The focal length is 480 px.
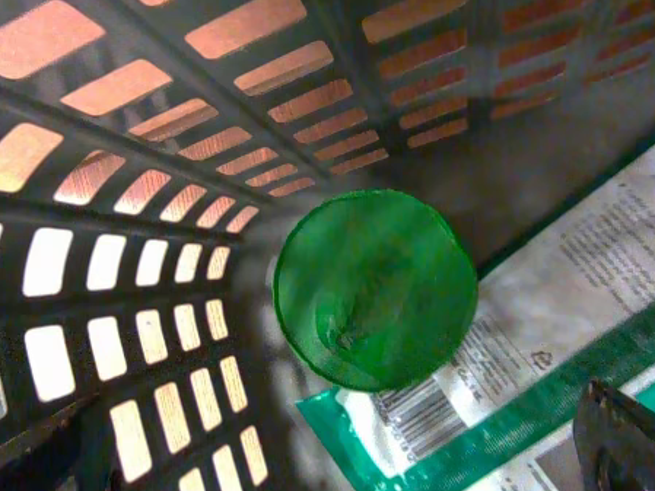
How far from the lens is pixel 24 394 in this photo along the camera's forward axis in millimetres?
136

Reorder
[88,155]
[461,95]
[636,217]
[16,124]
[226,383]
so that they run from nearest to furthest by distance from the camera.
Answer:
[16,124]
[88,155]
[461,95]
[636,217]
[226,383]

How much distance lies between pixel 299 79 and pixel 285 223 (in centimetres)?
11.8

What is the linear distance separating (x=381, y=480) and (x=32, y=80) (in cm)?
20.2

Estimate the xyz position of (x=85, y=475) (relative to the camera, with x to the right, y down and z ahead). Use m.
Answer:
(-0.045, 0.042, 0.086)

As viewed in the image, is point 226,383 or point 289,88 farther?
point 226,383

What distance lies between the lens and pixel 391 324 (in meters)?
0.151

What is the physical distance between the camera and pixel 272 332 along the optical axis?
0.250m

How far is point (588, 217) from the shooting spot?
7.98 inches

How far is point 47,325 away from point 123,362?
0.033 meters

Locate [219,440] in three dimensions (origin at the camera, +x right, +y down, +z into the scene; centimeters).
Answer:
(-4.7, 8.6, 20.7)

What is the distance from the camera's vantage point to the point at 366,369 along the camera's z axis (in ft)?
0.497

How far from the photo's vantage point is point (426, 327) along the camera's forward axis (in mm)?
148

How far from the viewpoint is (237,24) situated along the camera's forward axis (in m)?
0.106

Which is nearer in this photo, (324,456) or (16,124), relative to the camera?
(16,124)

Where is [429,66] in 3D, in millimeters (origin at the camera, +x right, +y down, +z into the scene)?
(32, -56, 148)

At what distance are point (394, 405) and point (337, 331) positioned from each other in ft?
0.262

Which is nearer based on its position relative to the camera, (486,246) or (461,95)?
(461,95)

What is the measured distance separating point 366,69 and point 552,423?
0.520 feet

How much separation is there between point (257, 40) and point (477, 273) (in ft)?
0.489

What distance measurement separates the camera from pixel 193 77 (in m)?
0.121

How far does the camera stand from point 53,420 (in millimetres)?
80

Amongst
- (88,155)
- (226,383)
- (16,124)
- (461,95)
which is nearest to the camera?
(16,124)
